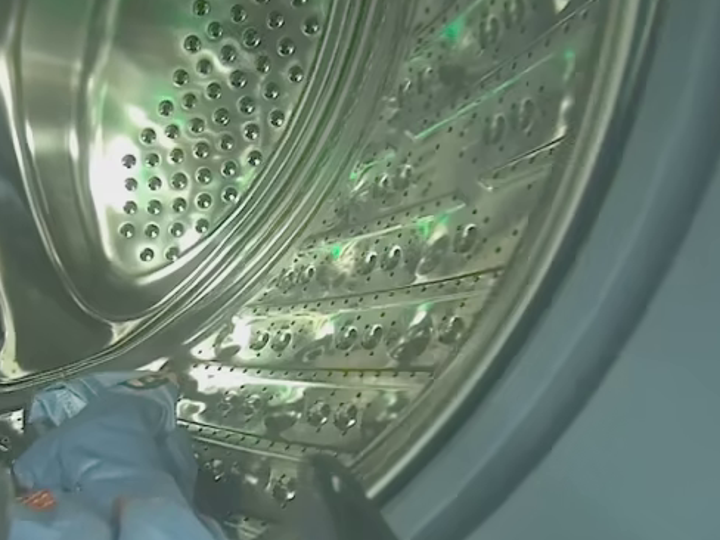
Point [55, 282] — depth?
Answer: 41.3 cm
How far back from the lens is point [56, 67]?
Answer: 36.4 cm
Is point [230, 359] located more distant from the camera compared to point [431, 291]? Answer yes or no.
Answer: yes
